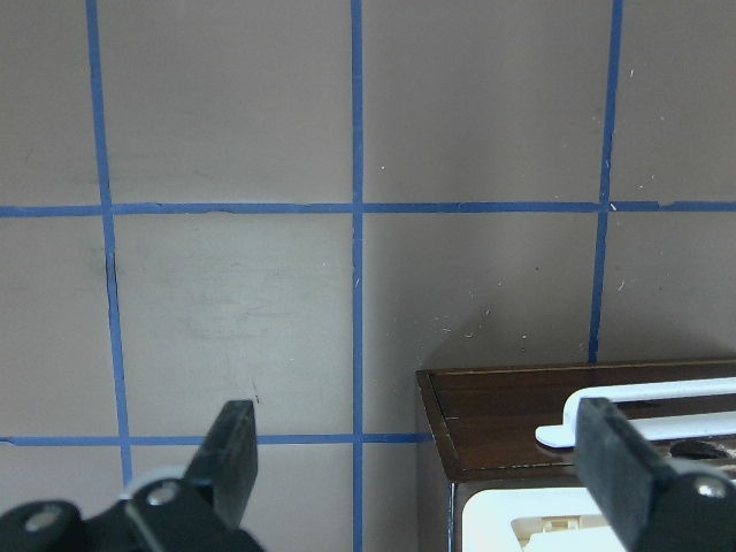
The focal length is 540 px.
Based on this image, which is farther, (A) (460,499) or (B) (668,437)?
(B) (668,437)

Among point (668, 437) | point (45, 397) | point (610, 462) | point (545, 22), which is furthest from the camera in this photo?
point (45, 397)

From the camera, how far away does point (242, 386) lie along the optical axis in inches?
21.35

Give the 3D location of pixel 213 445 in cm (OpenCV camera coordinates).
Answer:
(-3.6, 3.8, 11.9)

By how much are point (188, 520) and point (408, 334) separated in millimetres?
455

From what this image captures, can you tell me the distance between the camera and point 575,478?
340 mm

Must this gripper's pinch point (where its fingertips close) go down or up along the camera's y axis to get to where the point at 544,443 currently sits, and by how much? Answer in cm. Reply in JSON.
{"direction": "down", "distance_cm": 8.0}

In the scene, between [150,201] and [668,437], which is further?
[150,201]

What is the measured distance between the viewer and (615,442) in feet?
0.385

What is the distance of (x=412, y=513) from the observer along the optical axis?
56.8cm

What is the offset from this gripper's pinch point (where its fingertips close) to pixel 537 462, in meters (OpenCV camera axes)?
(0.096, 0.087, 0.200)

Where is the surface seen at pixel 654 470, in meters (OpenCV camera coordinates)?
(0.055, 0.039, 0.106)

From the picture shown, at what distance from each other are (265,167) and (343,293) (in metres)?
0.143

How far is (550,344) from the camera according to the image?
1.785 ft

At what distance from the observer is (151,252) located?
51.9 cm

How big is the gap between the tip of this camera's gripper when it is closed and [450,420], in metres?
0.284

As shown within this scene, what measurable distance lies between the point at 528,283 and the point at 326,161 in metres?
0.231

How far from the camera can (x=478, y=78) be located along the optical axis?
0.502 meters

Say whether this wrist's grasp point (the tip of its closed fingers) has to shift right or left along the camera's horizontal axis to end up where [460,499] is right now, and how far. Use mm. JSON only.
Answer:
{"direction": "right", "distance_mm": 41}

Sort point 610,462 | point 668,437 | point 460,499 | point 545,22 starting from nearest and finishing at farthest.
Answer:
point 610,462 → point 460,499 → point 668,437 → point 545,22

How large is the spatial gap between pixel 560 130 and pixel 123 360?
0.482 metres

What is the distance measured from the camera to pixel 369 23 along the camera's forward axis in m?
0.492

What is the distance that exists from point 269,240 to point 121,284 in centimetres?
15.1

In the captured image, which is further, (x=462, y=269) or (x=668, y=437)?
(x=462, y=269)

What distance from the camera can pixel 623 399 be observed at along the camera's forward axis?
394 mm

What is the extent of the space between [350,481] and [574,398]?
270mm

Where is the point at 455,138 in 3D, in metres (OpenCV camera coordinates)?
(0.075, -0.129, 0.511)
